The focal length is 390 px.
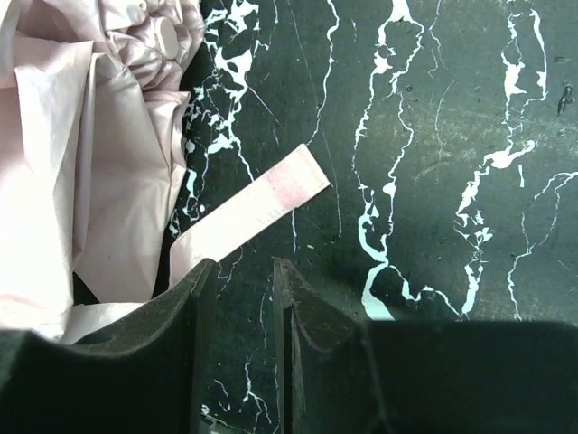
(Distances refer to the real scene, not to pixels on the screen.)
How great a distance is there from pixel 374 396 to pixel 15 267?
18.5 centimetres

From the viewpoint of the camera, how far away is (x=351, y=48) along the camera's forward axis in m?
0.227

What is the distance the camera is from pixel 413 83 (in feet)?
0.714

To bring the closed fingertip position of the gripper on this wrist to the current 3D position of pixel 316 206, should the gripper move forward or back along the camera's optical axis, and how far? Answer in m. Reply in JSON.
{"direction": "forward", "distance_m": 0.090}

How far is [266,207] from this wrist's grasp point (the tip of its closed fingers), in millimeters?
104

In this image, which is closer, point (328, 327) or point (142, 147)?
point (328, 327)

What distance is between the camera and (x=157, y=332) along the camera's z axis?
0.251ft

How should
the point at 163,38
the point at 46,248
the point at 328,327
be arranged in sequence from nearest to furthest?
the point at 328,327, the point at 46,248, the point at 163,38

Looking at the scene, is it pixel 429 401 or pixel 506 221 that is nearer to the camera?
pixel 429 401

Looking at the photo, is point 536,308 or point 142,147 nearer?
point 536,308

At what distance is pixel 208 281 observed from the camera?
132 mm

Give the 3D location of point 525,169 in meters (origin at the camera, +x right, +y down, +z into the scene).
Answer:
(0.117, -0.024, 0.202)

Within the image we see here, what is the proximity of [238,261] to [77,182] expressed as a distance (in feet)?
0.364

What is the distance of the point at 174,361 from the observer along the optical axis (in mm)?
88

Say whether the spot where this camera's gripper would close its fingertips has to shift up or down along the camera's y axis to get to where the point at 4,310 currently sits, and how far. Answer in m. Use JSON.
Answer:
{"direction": "down", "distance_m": 0.024}

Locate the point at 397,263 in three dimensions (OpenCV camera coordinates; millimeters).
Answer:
(61, 26, 224)

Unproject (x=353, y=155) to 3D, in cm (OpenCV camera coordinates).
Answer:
(3.7, -3.5, 23.0)

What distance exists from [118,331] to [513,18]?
0.227 metres

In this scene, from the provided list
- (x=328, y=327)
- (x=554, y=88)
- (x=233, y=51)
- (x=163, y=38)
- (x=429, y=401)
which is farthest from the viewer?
(x=233, y=51)

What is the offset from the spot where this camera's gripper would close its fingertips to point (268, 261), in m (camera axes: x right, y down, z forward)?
(0.004, 0.010, 0.102)

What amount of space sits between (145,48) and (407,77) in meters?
0.146

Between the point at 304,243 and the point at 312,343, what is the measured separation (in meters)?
0.173

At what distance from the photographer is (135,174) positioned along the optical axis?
244 millimetres

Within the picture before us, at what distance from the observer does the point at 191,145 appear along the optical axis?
0.266 m

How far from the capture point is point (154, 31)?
21.9 centimetres

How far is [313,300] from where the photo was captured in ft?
0.326

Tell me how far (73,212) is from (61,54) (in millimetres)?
75
